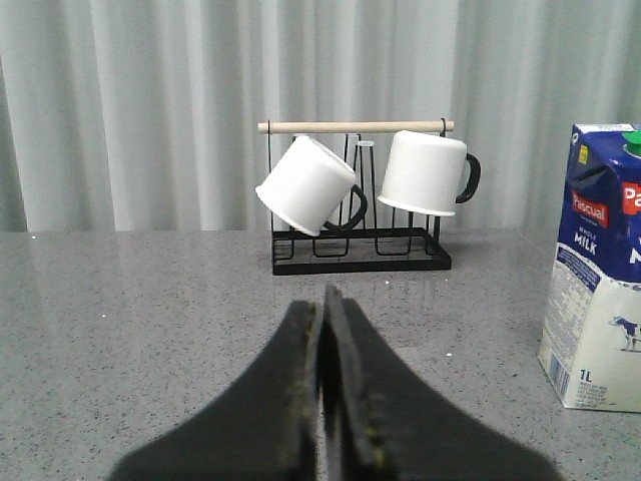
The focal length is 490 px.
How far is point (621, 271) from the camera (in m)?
0.331
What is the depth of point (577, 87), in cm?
74.0
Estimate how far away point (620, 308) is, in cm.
33.7
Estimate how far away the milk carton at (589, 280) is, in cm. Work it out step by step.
Actual size ≈ 20.9 cm
Edge pixels: (589, 125), (589, 408)
Apparent size = 408 - 125 = 283 px
Depth = focal length · actual size / apparent size = 490 · 20.9 / 283 = 36.2 cm
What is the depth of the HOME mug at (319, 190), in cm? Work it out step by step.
Actual size ≈ 9.2 cm
Edge pixels: (291, 225), (342, 162)
Apparent size = √((342 - 291)² + (225 - 162)²) = 81 px
Depth = focal length · actual size / apparent size = 490 · 9.2 / 81 = 55.7 cm
